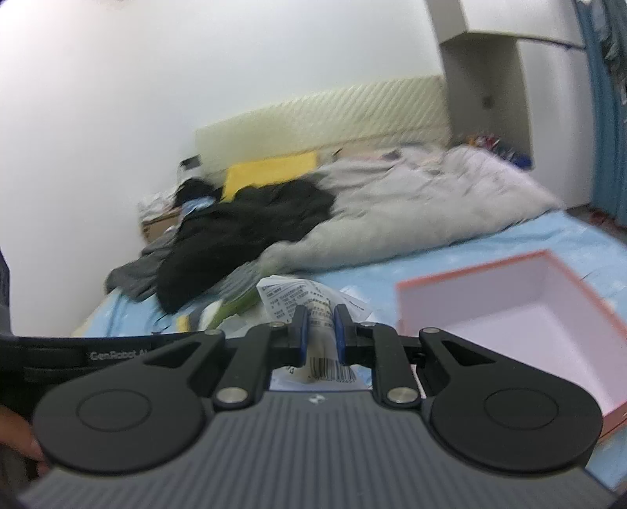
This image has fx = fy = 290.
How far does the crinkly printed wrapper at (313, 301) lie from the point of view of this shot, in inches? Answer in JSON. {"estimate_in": 5.4}
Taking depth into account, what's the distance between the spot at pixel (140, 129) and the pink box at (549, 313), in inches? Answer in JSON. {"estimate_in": 99.4}
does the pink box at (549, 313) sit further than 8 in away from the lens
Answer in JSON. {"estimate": true}
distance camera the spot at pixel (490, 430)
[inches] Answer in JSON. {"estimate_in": 1.6}
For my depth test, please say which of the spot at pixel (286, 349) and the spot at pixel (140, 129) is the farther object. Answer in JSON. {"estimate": "spot at pixel (140, 129)"}
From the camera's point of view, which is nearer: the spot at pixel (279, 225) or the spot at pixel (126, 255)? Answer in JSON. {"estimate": "spot at pixel (279, 225)"}
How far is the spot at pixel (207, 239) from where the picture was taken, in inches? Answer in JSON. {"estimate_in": 29.3}
